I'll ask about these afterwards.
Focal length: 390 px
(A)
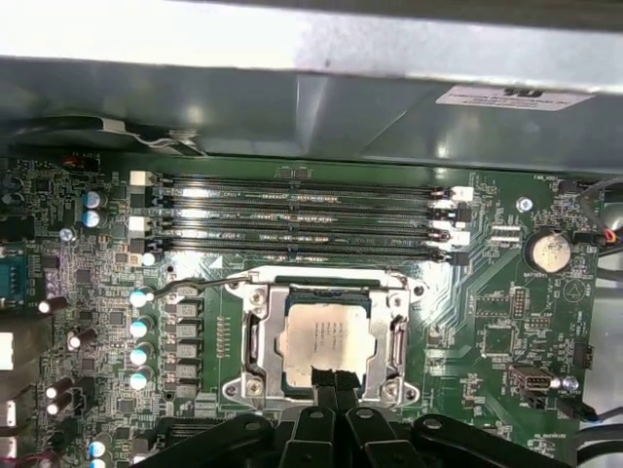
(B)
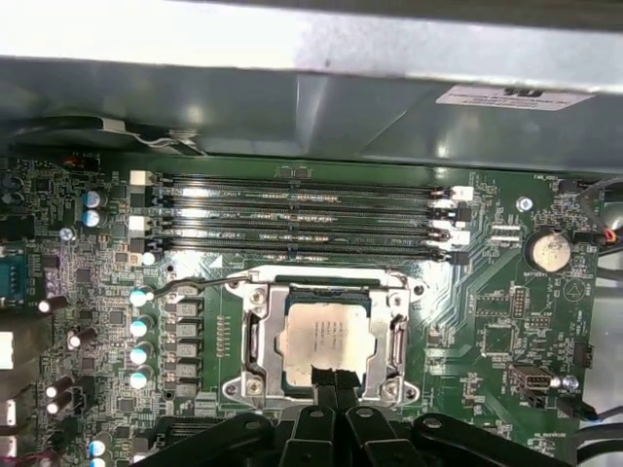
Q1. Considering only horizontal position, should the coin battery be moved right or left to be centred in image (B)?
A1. Left.

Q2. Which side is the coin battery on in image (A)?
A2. Right.

